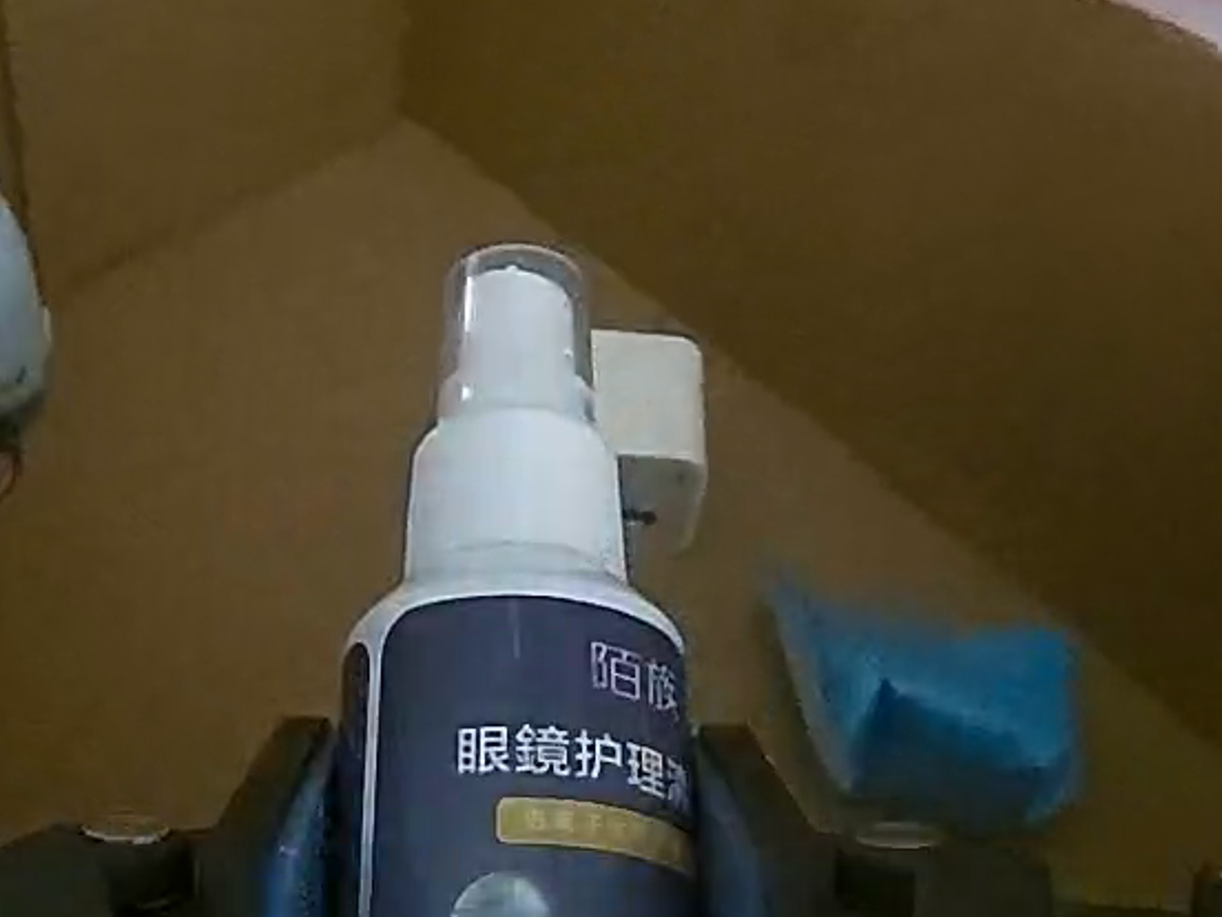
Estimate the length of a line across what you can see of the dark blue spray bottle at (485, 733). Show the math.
Real span ~ 2.6 cm
Opposite edges: (341, 731), (686, 737)
Apparent span = sqrt((686 - 341)**2 + (737 - 731)**2) = 345 px
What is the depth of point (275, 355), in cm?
30.8
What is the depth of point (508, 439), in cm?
14.6
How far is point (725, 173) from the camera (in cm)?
28.5
